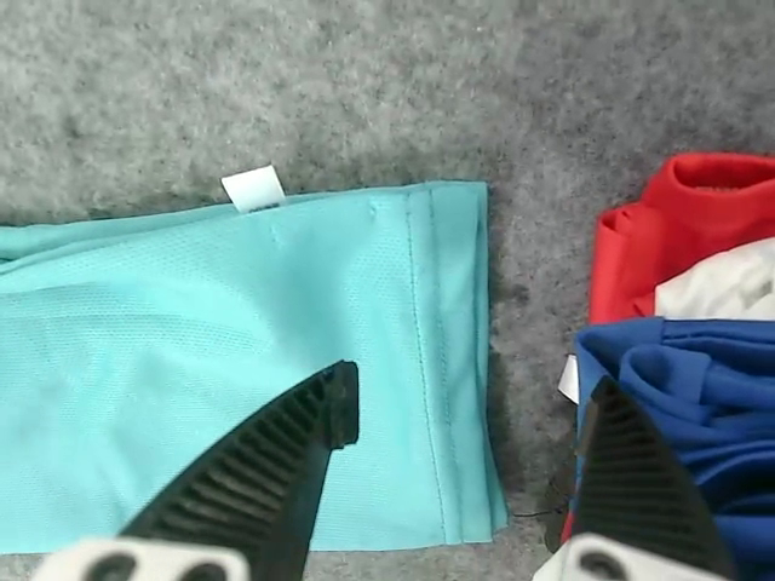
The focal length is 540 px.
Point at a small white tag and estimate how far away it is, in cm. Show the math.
Location: (252, 184)
Edges: (229, 197), (280, 183)
Span in pixels = √((280 − 229)² + (197 − 183)²) = 53 px
Real span ≈ 1.6 cm
Depth = focal length × real span / span in pixels = 540 × 1.6 / 53 = 16.3 cm
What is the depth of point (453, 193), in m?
0.161
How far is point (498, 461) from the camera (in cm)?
21.5
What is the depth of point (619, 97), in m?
0.155
